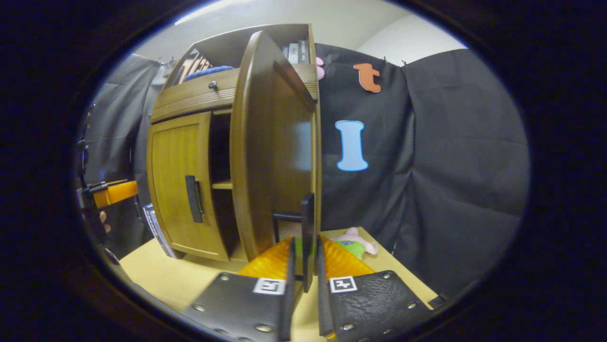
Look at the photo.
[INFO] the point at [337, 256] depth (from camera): 9.9 cm
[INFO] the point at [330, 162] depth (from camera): 74.4 cm
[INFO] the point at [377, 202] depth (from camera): 79.9 cm
